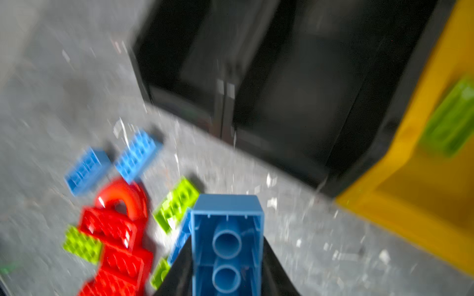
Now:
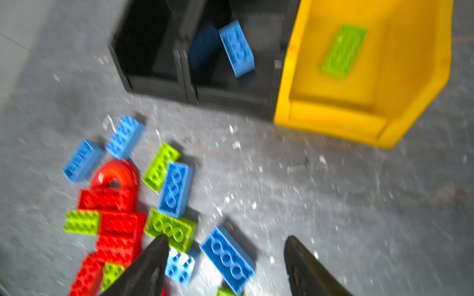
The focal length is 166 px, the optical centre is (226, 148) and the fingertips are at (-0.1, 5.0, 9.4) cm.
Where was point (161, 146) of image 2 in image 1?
[179, 178]
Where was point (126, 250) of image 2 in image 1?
[127, 295]
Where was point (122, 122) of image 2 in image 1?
[136, 139]
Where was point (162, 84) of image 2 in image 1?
[192, 109]
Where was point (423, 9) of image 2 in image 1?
out of view
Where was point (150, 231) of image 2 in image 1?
[156, 283]
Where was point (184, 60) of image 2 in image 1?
[230, 98]
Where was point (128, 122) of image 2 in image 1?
[143, 141]
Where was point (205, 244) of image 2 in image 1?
out of view
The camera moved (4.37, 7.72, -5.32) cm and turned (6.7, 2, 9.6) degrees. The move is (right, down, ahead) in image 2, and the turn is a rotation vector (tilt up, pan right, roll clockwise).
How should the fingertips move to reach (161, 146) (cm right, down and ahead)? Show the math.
Same point in image 1: (179, 178)
Lens distortion: small
Corrected for the turn = (179, 178) rotated by (-6.7, -2, -9.6) degrees = (179, 207)
Parallax in y = 207 - 146 = 61 px
Pixels from centre = 207 - 148 = 59 px
Depth = (focal length × move down - pixels from centre × move ahead) / parallax = (166 × 7.72 - 59 × (-5.32)) / 61 = (1281.52 - (-313.88)) / 61 = 1595.4 / 61 = 26.2 cm
Right of the camera = (x - centre x) × depth / focal length = (161 - 226) × 26.2 / 166 = -10.3 cm
Down from the camera = (y - centre y) × depth / focal length = (146 - 148) × 26.2 / 166 = -0.3 cm
Offset = (right, down, depth) - fingertips = (-10.3, -0.3, 26.2) - (-0.1, 5.0, 9.4) = (-10.2, -5.3, 16.8) cm
Between the fingers? no
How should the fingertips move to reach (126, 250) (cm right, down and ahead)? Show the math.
Same point in image 1: (127, 295)
Lens distortion: small
Corrected for the turn = (127, 295) rotated by (-6.7, -2, -9.6) degrees = (137, 356)
Parallax in y = 356 - 250 = 106 px
Pixels from centre = 356 - 148 = 208 px
Depth = (focal length × move down - pixels from centre × move ahead) / parallax = (166 × 7.72 - 208 × (-5.32)) / 106 = (1281.52 - (-1106.56)) / 106 = 2388.08 / 106 = 22.5 cm
Right of the camera ≈ -13.6 cm
Down from the camera ≈ 13.1 cm
Offset = (right, down, depth) - fingertips = (-13.6, 13.1, 22.5) - (-0.1, 5.0, 9.4) = (-13.5, 8.1, 13.1) cm
Between the fingers? no
